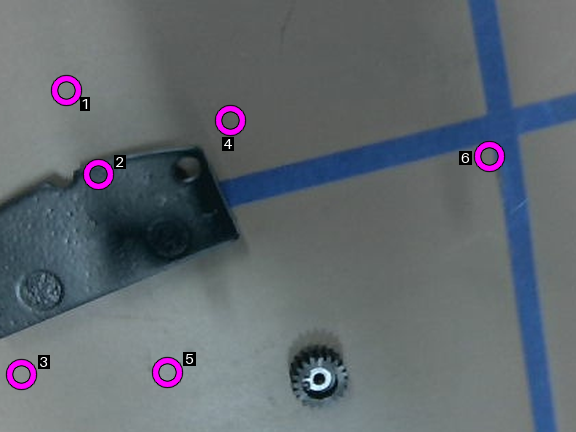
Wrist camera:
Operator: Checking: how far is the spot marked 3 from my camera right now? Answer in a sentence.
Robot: The range from the camera to the spot marked 3 is 9.5 inches.
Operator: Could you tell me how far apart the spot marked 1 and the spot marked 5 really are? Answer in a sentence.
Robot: The estimated distance from the spot marked 5 to the spot marked 1 is 4.3 inches.
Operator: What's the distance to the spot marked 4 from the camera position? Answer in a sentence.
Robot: The spot marked 4 has a depth from the camera of 9.0 inches.
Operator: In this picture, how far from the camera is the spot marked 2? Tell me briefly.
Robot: The depth at the spot marked 2 is 8.6 inches.
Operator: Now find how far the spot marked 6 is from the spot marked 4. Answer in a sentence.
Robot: distance from the spot marked 4 to the spot marked 6 is roughly 3.9 inches
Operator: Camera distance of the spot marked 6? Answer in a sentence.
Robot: The photo places the spot marked 6 at a depth of 9.5 inches.
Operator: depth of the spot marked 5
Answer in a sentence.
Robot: In this image, the depth of the spot marked 5 is roughly 9.7 inches.
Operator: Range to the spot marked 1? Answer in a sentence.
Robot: From the viewpoint of this photo, the spot marked 1 is 8.7 inches away.
